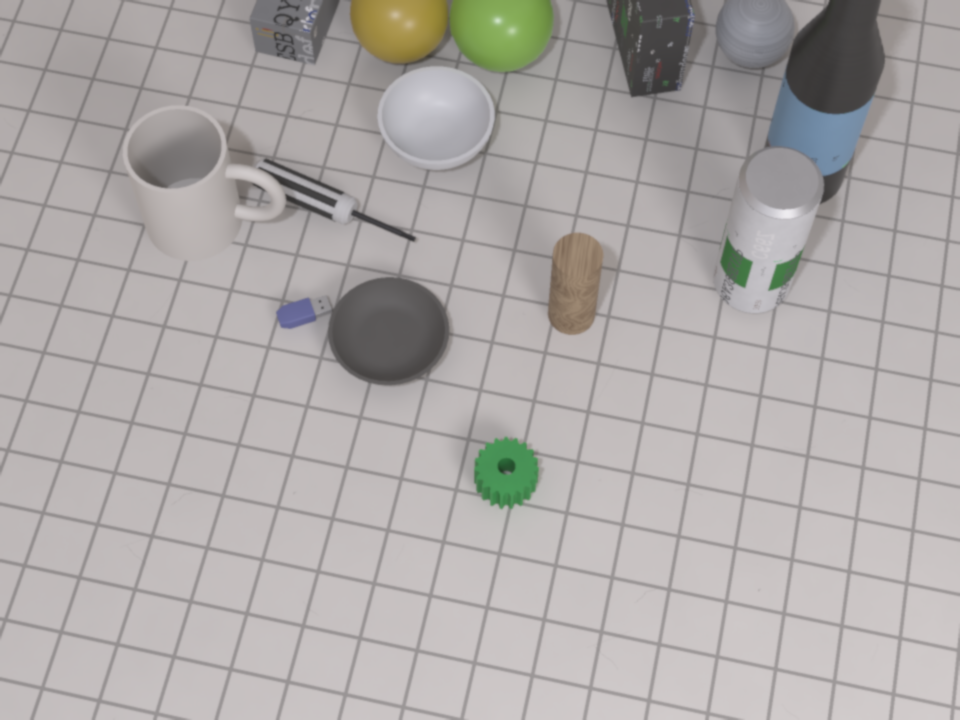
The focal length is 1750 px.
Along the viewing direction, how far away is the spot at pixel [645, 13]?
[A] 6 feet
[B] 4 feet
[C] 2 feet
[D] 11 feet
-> B
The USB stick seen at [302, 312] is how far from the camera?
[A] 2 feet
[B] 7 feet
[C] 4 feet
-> C
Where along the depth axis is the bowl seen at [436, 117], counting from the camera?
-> 4 feet.
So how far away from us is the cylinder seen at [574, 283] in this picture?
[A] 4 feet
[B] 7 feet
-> A
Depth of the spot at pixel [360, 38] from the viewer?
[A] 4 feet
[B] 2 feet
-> A
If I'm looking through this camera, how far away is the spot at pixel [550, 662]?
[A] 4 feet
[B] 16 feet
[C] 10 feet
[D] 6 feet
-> A
